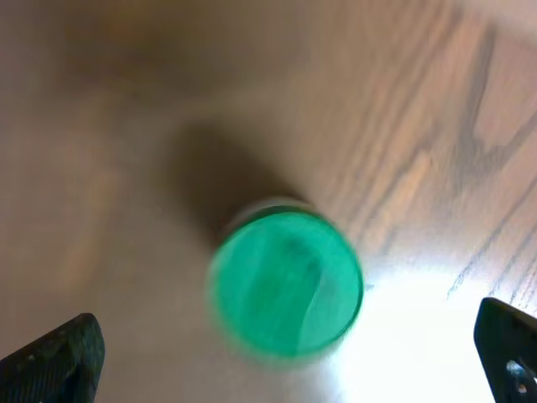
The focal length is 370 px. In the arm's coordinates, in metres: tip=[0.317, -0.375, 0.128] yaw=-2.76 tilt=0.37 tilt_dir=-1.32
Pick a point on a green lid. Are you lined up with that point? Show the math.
Green lid: at (287, 285)
Where the gripper would land: (273, 282)
Error right in the image ≈ 0.006 m
Error up in the image ≈ -0.001 m
Image right, in the arm's axes = (cos(yaw), sin(yaw)) = (cos(-2.76), sin(-2.76)) = (-0.928, -0.372)
Image up, in the arm's axes = (-sin(yaw), cos(yaw)) = (0.372, -0.928)
Move = error right × image right + error up × image up = 0.006 × (-0.928, -0.372) + (-0.001) × (0.372, -0.928) = (-0.006, -0.001) m
Target = tip + move = (0.317, -0.375) + (-0.006, -0.001) = (0.311, -0.376) m
Length of the move = √((-0.006)² + (-0.001)²) = 0.006 m
Lined up (within 0.02 m)? 0.006 < 0.02, so yes
